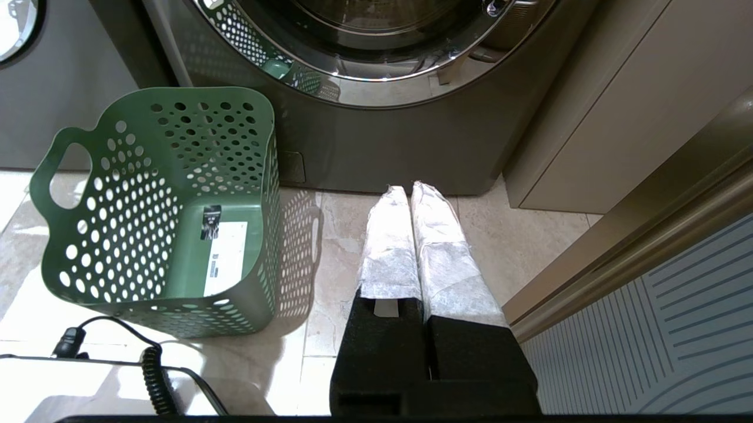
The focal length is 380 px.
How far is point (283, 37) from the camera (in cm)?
56.3
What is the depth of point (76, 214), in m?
0.530
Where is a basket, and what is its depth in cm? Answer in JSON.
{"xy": [179, 144], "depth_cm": 73.3}
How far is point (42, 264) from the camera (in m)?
0.466
